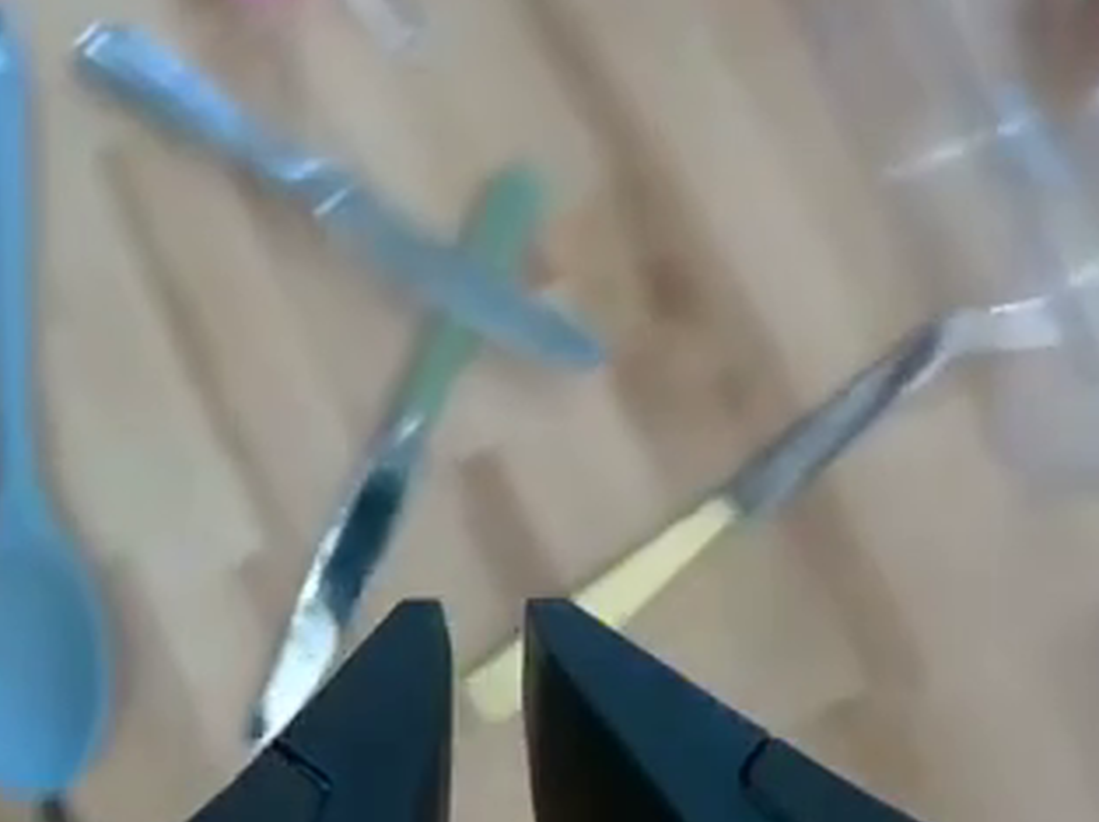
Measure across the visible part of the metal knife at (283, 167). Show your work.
Physical span ≈ 21.2 cm
Edges: (85, 36), (584, 367)
Span in pixels = sqrt((584 - 85)^2 + (367 - 36)^2) = 599 px
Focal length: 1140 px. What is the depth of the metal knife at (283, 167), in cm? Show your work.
Depth = focal length * physical span / span in pixels = 1140 * 21.2 / 599 = 40.3 cm
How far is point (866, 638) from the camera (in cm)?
38.8
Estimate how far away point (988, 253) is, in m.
0.40
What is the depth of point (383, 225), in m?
0.40
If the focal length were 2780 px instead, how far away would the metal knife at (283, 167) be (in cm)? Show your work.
Depth = focal length * physical span / span in pixels = 2780 * 21.2 / 599 = 98.4 cm
